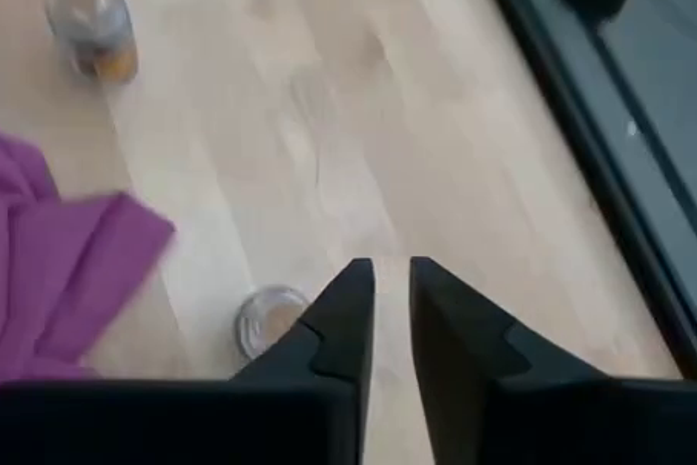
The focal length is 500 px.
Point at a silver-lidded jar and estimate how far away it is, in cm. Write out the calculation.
Position in the image: (88, 14)
Edges: (62, 46), (127, 13)
Size in the image = √((127 − 62)² + (46 − 13)²) = 73 px
Actual size ≈ 3.8 cm
Depth = focal length × actual size / size in the image = 500 × 3.8 / 73 = 26.0 cm
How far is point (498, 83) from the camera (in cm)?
37.6
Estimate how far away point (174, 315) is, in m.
0.270
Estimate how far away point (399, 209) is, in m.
0.324
